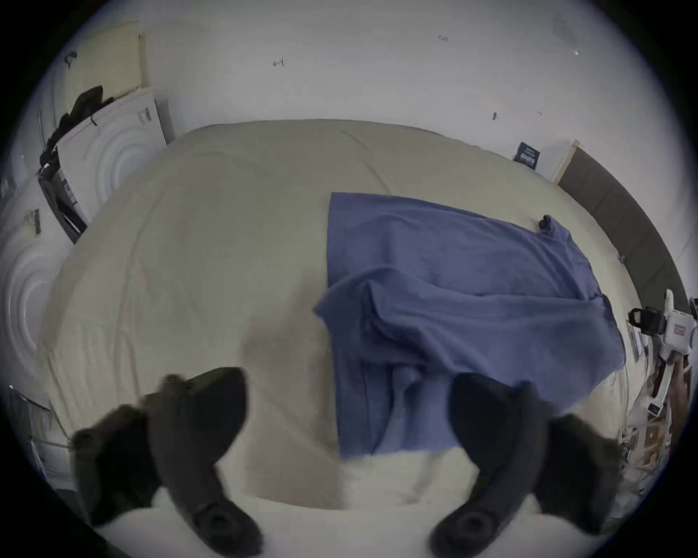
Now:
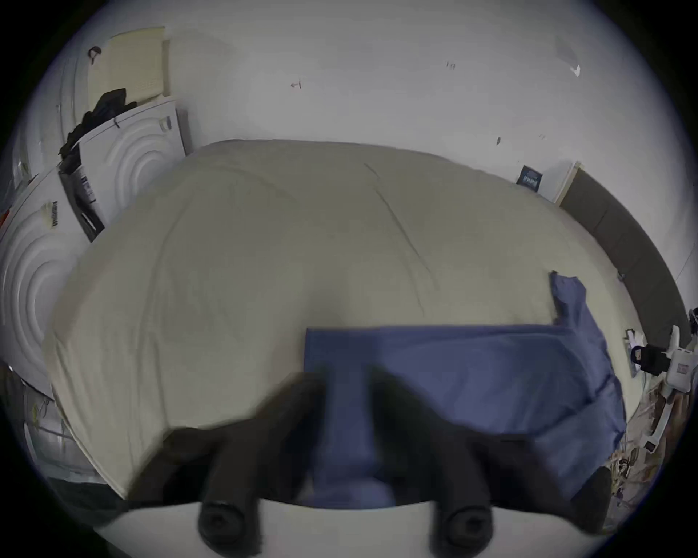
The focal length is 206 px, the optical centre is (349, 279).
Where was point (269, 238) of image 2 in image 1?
[244, 217]
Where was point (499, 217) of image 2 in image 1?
[497, 191]
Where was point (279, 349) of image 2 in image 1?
[252, 341]
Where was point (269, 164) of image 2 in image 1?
[250, 144]
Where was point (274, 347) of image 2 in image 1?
[247, 339]
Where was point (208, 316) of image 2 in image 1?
[179, 307]
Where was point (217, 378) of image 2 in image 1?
[189, 376]
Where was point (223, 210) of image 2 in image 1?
[199, 193]
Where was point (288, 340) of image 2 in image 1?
[262, 331]
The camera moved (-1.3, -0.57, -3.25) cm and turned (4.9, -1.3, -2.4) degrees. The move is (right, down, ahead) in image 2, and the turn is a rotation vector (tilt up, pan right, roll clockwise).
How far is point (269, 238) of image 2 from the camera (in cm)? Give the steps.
Same point in image 1: (244, 217)
Lens distortion: too large to triangulate
Depth by eye ≈ 29.4 cm
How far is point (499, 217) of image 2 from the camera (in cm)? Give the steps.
Same point in image 1: (497, 191)
Lens distortion: too large to triangulate
Depth by eye ≈ 43.9 cm
